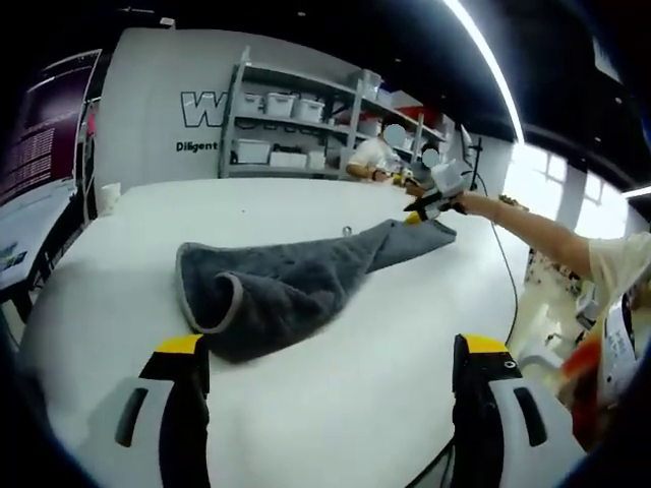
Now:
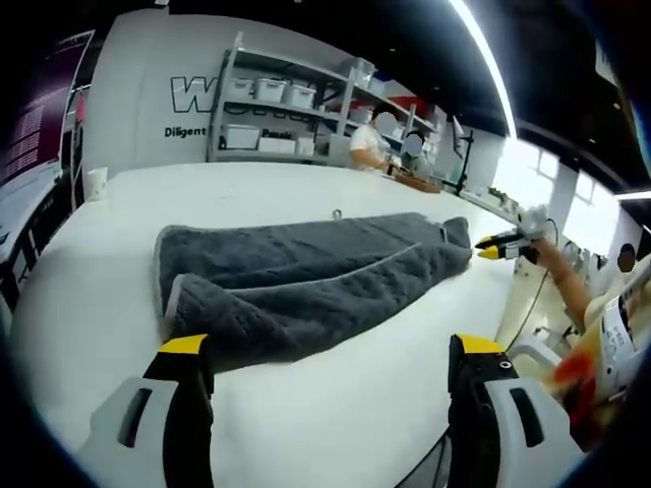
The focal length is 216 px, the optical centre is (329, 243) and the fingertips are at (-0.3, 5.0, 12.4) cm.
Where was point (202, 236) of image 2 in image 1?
[217, 255]
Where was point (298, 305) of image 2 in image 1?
[309, 317]
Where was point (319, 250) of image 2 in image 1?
[330, 268]
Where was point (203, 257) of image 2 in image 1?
[221, 275]
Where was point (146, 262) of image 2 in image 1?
[167, 278]
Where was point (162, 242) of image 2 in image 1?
[181, 259]
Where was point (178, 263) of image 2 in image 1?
[197, 281]
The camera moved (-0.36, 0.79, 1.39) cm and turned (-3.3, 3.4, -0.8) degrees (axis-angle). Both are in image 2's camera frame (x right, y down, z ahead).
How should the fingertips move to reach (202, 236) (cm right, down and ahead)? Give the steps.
Same point in image 1: (217, 255)
Lens distortion: too large to triangulate
Depth by eye ≈ 27.8 cm
Right of the camera ≈ -18.6 cm
Down from the camera ≈ -1.1 cm
Offset = (right, down, depth) - fingertips = (-18.6, -1.1, 27.8) - (-0.3, 5.0, 12.4) = (-18.3, -6.1, 15.4) cm
Is that point where the fingertips would close? no
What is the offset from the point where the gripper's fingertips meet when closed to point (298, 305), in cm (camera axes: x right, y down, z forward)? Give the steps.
Same point in image 1: (309, 317)
Lens distortion: small
Corrected for the turn = (309, 317) rotated by (3.3, -3.4, 0.8) degrees = (296, 303)
Shift in x = 296 - 298 = -2 px, too small to triangulate
Depth by eye ≈ 18.7 cm
Right of the camera ≈ -2.8 cm
Down from the camera ≈ 5.5 cm
Offset = (right, down, depth) - fingertips = (-2.8, 5.5, 18.7) - (-0.3, 5.0, 12.4) = (-2.5, 0.5, 6.3) cm
Is that point where the fingertips would close? no
